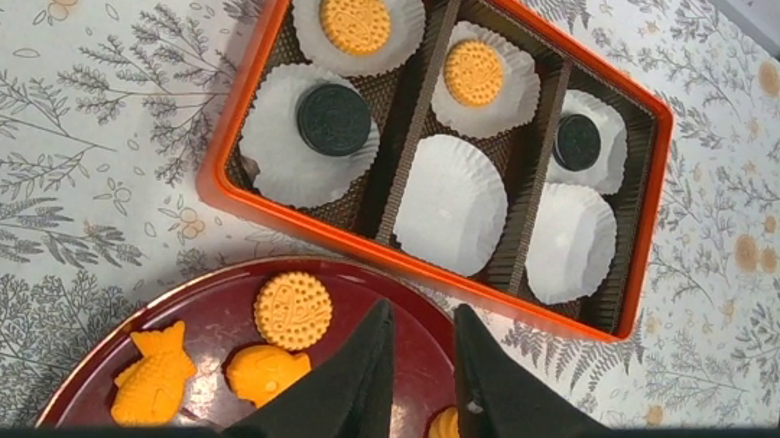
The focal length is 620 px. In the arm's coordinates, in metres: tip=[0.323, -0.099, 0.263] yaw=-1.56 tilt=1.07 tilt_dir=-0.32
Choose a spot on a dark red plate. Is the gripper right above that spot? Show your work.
Dark red plate: at (208, 301)
Where the gripper would land: (213, 305)
Gap right in the image ≈ -0.002 m
Gap up in the image ≈ 0.002 m
Image right, in the arm's axes = (cos(yaw), sin(yaw)) = (cos(-1.56), sin(-1.56)) = (0.011, -1.000)
Image up, in the arm's axes = (-sin(yaw), cos(yaw)) = (1.000, 0.011)
Move = gap right × image right + gap up × image up = -0.002 × (0.011, -1.000) + 0.002 × (1.000, 0.011) = (0.002, 0.002) m
Goal = tip + move = (0.323, -0.099) + (0.002, 0.002) = (0.325, -0.097) m
Distance to move = √(0.002² + 0.002²) = 0.003 m
Lined up (within 0.02 m)? 0.003 < 0.02, so yes
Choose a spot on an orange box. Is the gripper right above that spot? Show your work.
Orange box: at (493, 12)
Where the gripper would land: (213, 305)
Gap right in the image ≈ 0.174 m
Gap up in the image ≈ 0.206 m
Image right, in the arm's axes = (cos(yaw), sin(yaw)) = (cos(-1.56), sin(-1.56)) = (0.011, -1.000)
Image up, in the arm's axes = (-sin(yaw), cos(yaw)) = (1.000, 0.011)
Move = gap right × image right + gap up × image up = 0.174 × (0.011, -1.000) + 0.206 × (1.000, 0.011) = (0.208, -0.172) m
Goal = tip + move = (0.323, -0.099) + (0.208, -0.172) = (0.531, -0.271) m
Distance to move = √(0.208² + (-0.172)²) = 0.270 m
Lined up (within 0.02 m)? 0.270 ≥ 0.02, so no
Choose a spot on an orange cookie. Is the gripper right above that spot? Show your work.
Orange cookie: at (293, 308)
Where the gripper would land: (213, 305)
Gap right in the image ≈ 0.047 m
Gap up in the image ≈ -0.003 m
Image right, in the arm's axes = (cos(yaw), sin(yaw)) = (cos(-1.56), sin(-1.56)) = (0.011, -1.000)
Image up, in the arm's axes = (-sin(yaw), cos(yaw)) = (1.000, 0.011)
Move = gap right × image right + gap up × image up = 0.047 × (0.011, -1.000) + (-0.003) × (1.000, 0.011) = (-0.002, -0.047) m
Goal = tip + move = (0.323, -0.099) + (-0.002, -0.047) = (0.321, -0.146) m
Distance to move = √((-0.002)² + (-0.047)²) = 0.047 m
Lined up (within 0.02 m)? 0.047 ≥ 0.02, so no
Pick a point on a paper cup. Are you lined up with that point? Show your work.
Paper cup: at (455, 200)
Where the gripper would land: (213, 305)
Gap right in the image ≈ 0.165 m
Gap up in the image ≈ 0.075 m
Image right, in the arm's axes = (cos(yaw), sin(yaw)) = (cos(-1.56), sin(-1.56)) = (0.011, -1.000)
Image up, in the arm's axes = (-sin(yaw), cos(yaw)) = (1.000, 0.011)
Move = gap right × image right + gap up × image up = 0.165 × (0.011, -1.000) + 0.075 × (1.000, 0.011) = (0.077, -0.164) m
Goal = tip + move = (0.323, -0.099) + (0.077, -0.164) = (0.400, -0.263) m
Distance to move = √(0.077² + (-0.164)²) = 0.181 m
Lined up (within 0.02 m)? 0.181 ≥ 0.02, so no
